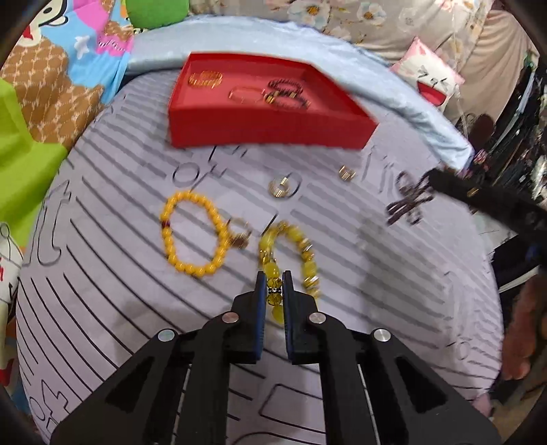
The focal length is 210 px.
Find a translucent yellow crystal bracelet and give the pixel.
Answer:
[304, 246]

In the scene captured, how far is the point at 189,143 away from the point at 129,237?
0.110 meters

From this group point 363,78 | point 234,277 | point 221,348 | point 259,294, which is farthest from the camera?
point 363,78

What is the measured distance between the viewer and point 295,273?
156 millimetres

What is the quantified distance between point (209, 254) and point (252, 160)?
0.354 feet

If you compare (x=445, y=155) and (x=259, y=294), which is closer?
(x=259, y=294)

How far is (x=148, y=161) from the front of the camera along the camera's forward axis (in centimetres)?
17.8

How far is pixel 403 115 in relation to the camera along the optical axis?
441 mm

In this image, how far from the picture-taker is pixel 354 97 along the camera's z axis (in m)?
0.391

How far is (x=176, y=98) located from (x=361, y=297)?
0.270 metres

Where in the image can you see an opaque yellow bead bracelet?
(193, 236)

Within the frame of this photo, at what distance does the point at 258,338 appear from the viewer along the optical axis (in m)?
0.072

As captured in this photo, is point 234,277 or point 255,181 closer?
point 234,277

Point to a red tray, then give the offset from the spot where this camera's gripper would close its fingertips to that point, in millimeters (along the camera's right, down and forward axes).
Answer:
[260,132], offset (-13, -128, 72)

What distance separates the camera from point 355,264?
171mm

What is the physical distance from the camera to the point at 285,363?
119 millimetres

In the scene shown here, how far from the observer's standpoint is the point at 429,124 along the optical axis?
0.453 metres

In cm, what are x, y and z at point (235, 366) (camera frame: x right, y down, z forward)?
(-2.5, 9.3, 11.2)

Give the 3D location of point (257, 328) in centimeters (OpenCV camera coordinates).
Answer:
(-0.7, 4.3, 7.7)

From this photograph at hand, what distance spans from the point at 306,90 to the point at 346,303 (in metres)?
0.368
